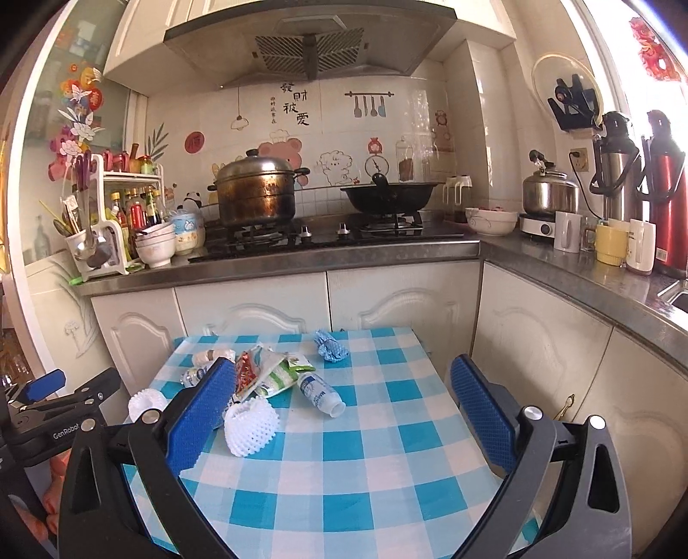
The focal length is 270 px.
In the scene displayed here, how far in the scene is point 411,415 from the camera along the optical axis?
37.9cm

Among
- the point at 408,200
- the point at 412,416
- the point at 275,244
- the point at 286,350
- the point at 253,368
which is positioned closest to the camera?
the point at 412,416

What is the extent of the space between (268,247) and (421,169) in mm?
799

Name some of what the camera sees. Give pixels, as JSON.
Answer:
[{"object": "foam net", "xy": [252, 426]}]

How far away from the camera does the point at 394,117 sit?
0.98 meters

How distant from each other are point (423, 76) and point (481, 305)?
41.78 inches

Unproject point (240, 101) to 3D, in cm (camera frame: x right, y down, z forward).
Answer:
(-46.4, -80.9, 89.2)

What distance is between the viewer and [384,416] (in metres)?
0.39

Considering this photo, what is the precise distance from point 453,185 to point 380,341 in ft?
2.25

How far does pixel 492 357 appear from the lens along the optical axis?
0.61 m

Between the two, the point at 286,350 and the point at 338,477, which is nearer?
the point at 338,477

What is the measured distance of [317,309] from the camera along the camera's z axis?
2.141ft

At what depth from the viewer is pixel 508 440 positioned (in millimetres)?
60

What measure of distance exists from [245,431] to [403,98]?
4.195ft

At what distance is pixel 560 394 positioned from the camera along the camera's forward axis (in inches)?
13.68

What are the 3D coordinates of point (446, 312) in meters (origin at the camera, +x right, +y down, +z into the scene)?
(0.274, 0.075, 0.687)

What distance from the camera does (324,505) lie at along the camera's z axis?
0.23 meters

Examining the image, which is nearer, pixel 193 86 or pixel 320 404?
pixel 320 404
